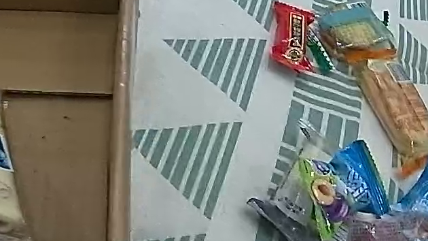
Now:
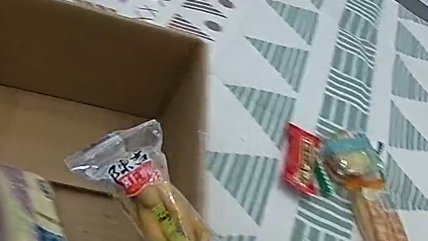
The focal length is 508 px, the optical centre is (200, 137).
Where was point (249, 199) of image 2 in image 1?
[233, 84]
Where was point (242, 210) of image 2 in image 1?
[224, 97]
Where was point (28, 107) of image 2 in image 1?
out of view
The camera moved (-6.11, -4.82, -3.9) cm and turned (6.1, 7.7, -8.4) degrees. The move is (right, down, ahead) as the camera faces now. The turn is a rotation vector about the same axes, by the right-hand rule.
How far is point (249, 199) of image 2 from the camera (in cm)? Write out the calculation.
Match in image 1: (233, 84)
Lens distortion: small
Without the rotation = (233, 84) rotated by (-6.1, -7.7, 8.4) degrees = (168, 139)
Shift in x = 168 − 249 = -81 px
Pixels from centre = 168 − 200 = -32 px
Depth = (focal length × move right − pixels from centre × move ahead) ÷ shift = (508 × (-6.11) − (-32) × (-3.9)) ÷ (-81) = (-3103.88 − 124.8) ÷ (-81) = -3228.68 ÷ (-81) = 39.9 cm
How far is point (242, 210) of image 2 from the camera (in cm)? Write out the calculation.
Match in image 1: (224, 97)
Lens distortion: small
Without the rotation = (224, 97) rotated by (-6.1, -7.7, 8.4) degrees = (157, 150)
Shift in x = 157 − 242 = -85 px
Pixels from centre = 157 − 200 = -43 px
Depth = (focal length × move right − pixels from centre × move ahead) ÷ shift = (508 × (-6.11) − (-43) × (-3.9)) ÷ (-85) = (-3103.88 − 167.7) ÷ (-85) = -3271.58 ÷ (-85) = 38.5 cm
